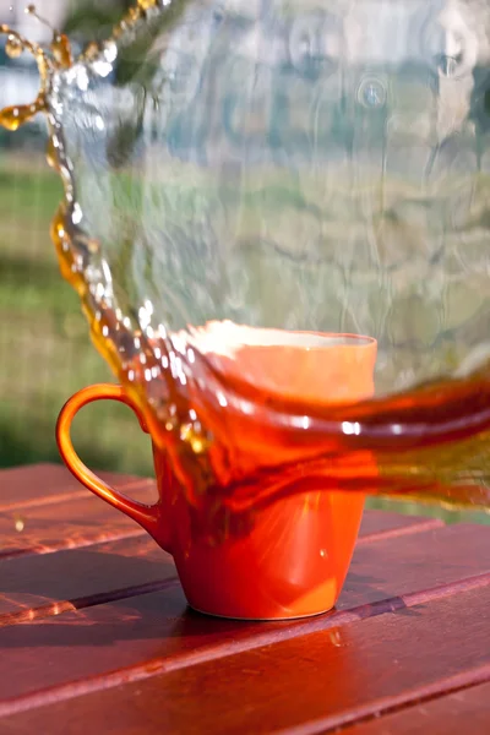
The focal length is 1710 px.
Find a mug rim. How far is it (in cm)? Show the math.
Location: (271, 338)
Edges: (180, 336), (376, 341)
Size in the image = √((376 − 180)² + (341 − 336)²) = 196 px
True size ≈ 7.0 cm
Depth = focal length × true size ÷ size in the image = 1710 × 7.0 ÷ 196 = 61.1 cm
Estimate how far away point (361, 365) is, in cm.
59.9
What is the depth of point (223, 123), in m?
0.674
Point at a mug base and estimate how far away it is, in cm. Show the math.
Location: (261, 619)
Edges: (189, 606), (331, 611)
Size in the image = √((331 − 189)² + (611 − 606)²) = 142 px
True size ≈ 5.1 cm
Depth = focal length × true size ÷ size in the image = 1710 × 5.1 ÷ 142 = 61.4 cm
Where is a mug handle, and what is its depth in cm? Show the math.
Location: (83, 471)
Edges: (76, 393), (152, 534)
Size in the image = √((152 − 76)² + (534 − 393)²) = 160 px
True size ≈ 6.0 cm
Depth = focal length × true size ÷ size in the image = 1710 × 6.0 ÷ 160 = 64.1 cm
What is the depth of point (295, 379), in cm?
58.4
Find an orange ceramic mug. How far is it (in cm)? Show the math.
Location: (282, 528)
Edges: (218, 614), (306, 335)
Size in the image = √((306 − 218)² + (614 − 335)²) = 293 px
True size ≈ 10.5 cm
Depth = focal length × true size ÷ size in the image = 1710 × 10.5 ÷ 293 = 61.3 cm
